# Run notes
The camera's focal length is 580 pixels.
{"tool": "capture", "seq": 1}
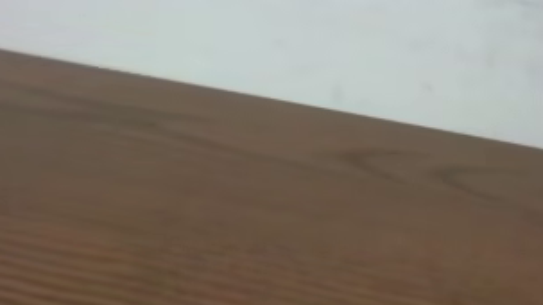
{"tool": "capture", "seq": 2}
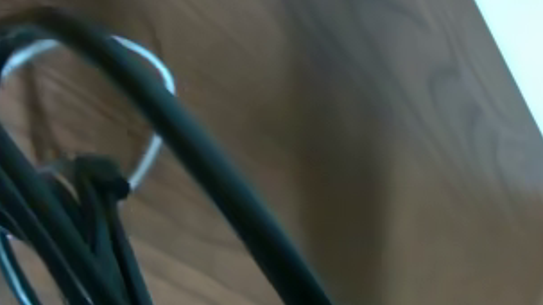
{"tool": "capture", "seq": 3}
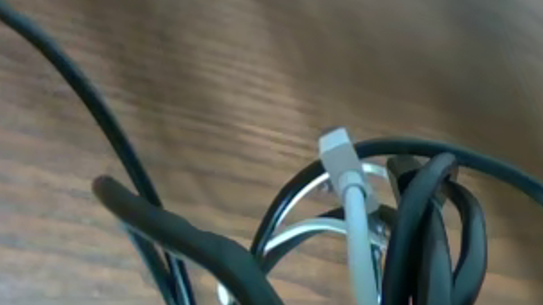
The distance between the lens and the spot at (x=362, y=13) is 364 mm.
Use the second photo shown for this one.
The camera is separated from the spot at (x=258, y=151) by 384 mm.
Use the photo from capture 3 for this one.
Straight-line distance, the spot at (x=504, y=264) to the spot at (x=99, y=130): 287 mm.
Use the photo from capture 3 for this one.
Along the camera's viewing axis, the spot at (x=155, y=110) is 300 mm out.
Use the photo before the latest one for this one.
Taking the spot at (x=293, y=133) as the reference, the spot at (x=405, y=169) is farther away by 108 mm.
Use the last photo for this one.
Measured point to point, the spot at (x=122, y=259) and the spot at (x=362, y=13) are 200 mm apart.
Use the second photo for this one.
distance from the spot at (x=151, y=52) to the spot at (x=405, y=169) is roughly 269 mm
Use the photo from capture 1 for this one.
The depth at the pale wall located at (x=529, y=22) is 532 mm.
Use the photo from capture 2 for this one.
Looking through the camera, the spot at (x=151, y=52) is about 319 mm away.
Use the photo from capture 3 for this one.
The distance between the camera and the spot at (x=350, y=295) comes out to 339 mm.
